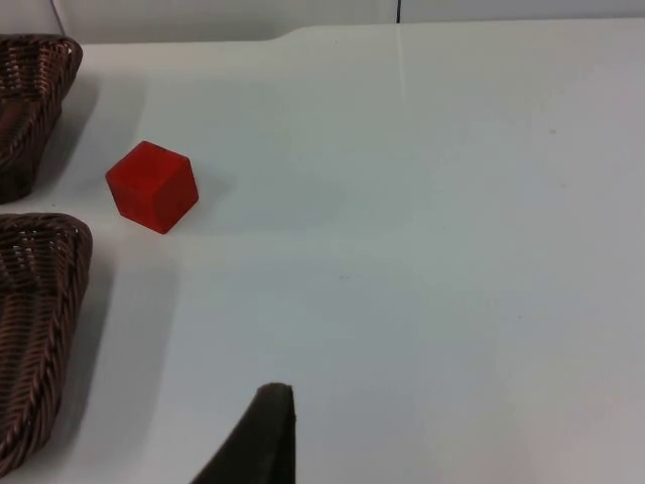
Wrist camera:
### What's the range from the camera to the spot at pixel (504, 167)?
Depth: 56.3 centimetres.

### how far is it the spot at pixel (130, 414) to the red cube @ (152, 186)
Around 18.1 centimetres.

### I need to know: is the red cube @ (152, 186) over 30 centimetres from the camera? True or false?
True.

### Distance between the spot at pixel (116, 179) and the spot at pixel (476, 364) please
Looks like 31.6 centimetres.

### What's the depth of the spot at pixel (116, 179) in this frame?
Depth: 50.2 centimetres.

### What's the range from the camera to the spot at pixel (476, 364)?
Approximately 43.4 centimetres.

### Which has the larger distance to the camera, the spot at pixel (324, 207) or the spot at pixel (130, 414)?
The spot at pixel (324, 207).

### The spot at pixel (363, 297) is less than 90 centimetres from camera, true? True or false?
True.

